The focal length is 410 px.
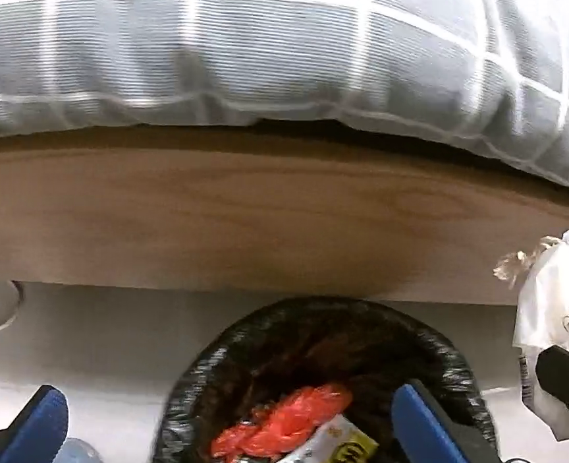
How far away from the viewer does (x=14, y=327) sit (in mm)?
481

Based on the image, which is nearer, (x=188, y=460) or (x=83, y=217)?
(x=83, y=217)

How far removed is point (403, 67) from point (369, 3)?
2.2cm

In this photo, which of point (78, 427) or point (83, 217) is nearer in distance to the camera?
point (83, 217)

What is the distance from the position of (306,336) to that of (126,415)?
0.956ft

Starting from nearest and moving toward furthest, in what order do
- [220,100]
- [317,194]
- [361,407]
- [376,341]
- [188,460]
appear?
[220,100] < [317,194] < [188,460] < [376,341] < [361,407]

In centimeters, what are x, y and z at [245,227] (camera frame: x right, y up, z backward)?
(-2.2, 0.2, -22.8)

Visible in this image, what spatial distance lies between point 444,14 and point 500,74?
30 millimetres

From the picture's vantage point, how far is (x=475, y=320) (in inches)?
24.88

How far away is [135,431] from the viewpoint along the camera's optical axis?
45.4cm

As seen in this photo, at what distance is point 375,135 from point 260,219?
7.7 centimetres

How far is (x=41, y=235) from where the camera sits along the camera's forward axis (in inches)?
8.73

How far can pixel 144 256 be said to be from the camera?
10.02 inches

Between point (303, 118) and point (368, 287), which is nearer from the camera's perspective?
point (303, 118)

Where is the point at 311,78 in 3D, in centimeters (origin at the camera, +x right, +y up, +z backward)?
(0.9, 4.5, -11.4)

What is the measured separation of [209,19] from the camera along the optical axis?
10.3cm

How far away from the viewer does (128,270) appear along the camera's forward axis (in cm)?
26.9

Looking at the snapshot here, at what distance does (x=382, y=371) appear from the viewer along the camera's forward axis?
14.85 inches

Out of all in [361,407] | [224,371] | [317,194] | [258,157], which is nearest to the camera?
[258,157]

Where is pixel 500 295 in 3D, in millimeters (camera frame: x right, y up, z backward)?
(204, -53, -337)

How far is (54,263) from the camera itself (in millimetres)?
255

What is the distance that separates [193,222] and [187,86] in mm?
115

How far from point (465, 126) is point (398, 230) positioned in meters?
0.107
